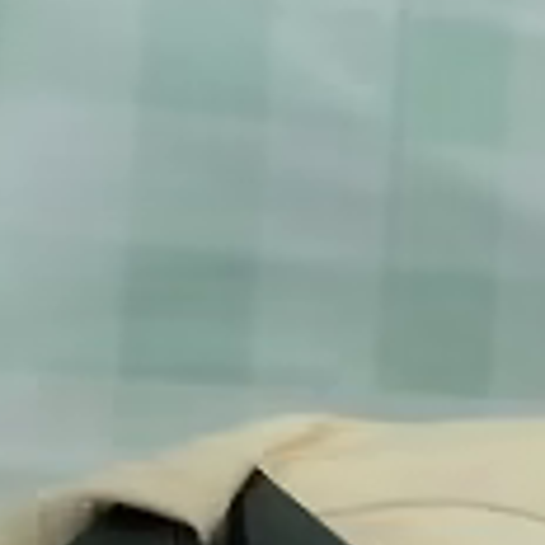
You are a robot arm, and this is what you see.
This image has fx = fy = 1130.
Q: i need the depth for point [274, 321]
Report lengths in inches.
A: Point [274, 321] has a depth from the camera of 12.8 inches.
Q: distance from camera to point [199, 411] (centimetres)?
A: Along the camera's viewing axis, point [199, 411] is 31.6 centimetres out.
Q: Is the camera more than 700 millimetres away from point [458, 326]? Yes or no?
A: No
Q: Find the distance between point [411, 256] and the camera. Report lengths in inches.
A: Point [411, 256] has a depth from the camera of 13.4 inches.
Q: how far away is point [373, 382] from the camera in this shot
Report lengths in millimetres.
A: In this image, the depth of point [373, 382] is roughly 332 millimetres.
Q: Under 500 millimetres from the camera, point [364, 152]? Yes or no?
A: Yes
